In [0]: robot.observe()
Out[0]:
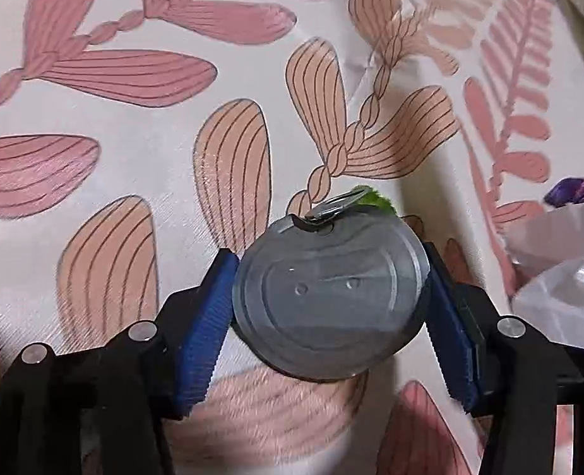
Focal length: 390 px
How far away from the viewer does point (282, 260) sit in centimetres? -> 11.5
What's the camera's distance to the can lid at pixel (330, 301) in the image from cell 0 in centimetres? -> 10.6
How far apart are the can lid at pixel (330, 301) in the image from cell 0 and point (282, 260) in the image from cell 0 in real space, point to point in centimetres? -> 1.9
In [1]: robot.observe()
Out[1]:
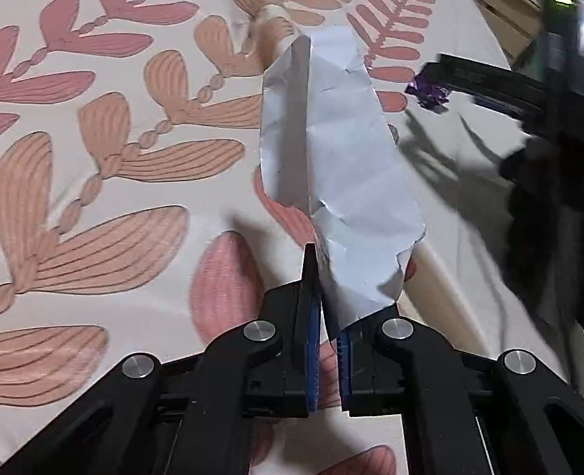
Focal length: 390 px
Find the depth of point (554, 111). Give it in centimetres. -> 16.3
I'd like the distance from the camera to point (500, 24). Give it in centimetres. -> 139.7
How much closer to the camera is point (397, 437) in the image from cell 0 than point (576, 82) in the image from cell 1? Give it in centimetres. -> 4.3
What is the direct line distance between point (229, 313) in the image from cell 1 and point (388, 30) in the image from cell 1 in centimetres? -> 43.8
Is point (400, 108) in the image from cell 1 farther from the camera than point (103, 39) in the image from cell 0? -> Yes.
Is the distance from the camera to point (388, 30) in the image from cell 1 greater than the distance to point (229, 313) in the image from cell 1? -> Yes.
